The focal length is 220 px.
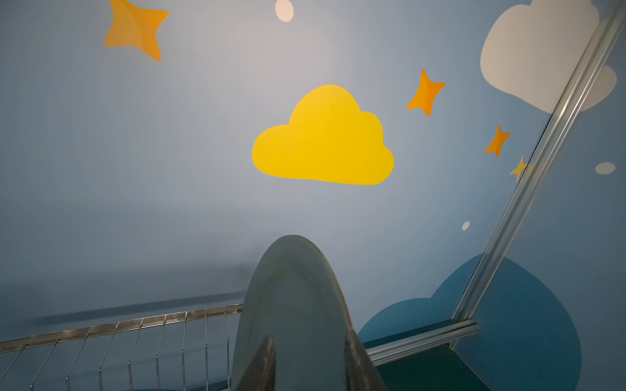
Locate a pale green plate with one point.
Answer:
[290, 297]

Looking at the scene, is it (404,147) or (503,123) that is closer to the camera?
(404,147)

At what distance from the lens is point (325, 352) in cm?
11.5

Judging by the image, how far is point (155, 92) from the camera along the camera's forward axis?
0.24 meters

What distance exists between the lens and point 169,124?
257 millimetres

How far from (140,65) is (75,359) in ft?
1.31

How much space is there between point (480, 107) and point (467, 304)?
0.58 meters

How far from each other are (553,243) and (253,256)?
2.449 feet

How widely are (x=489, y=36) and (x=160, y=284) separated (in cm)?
65.5

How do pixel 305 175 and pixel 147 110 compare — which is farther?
pixel 305 175

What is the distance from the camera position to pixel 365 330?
582 millimetres

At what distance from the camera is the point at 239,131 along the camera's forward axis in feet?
0.94

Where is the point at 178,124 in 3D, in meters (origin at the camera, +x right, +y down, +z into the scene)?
(-0.154, -0.102, 0.260)

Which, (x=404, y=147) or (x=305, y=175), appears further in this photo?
(x=404, y=147)

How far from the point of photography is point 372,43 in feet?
1.00

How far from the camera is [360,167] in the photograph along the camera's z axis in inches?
14.96

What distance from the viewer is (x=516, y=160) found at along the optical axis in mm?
540

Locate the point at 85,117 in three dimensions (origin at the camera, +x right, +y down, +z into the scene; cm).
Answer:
(-23.3, -9.7, 22.9)
